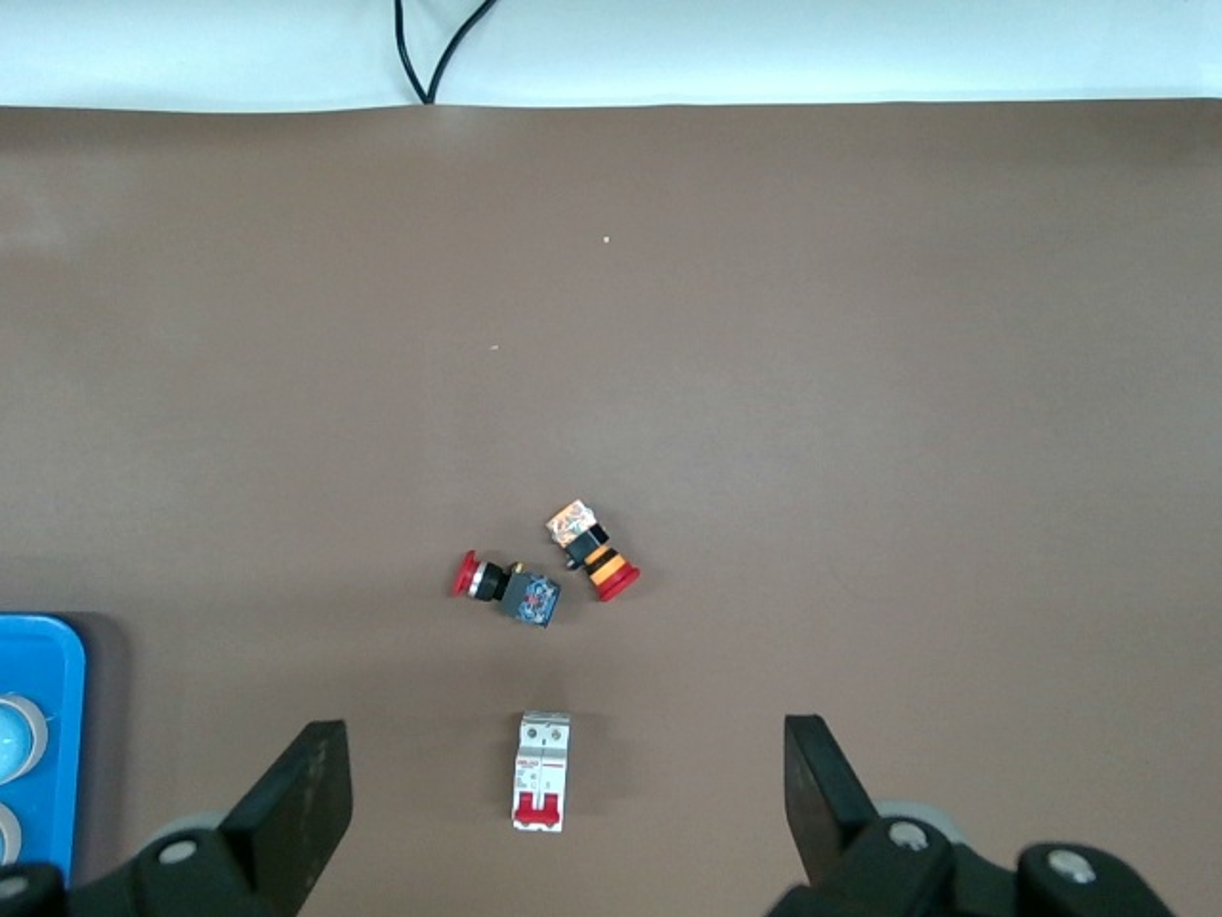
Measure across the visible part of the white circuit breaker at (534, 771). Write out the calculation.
Physical span ≈ 3.7 cm
Opposite edges: (513, 770), (567, 774)
Apparent span = √((567 − 513)² + (774 − 770)²) = 54 px
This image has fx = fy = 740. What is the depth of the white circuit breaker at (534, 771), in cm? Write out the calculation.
Depth = focal length × physical span ÷ apparent span = 740 × 3.7 ÷ 54 = 50.7 cm
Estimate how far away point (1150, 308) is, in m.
0.616
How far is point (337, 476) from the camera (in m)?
0.586
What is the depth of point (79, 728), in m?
0.539
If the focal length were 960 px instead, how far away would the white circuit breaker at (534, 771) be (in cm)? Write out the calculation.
Depth = focal length × physical span ÷ apparent span = 960 × 3.7 ÷ 54 = 65.8 cm
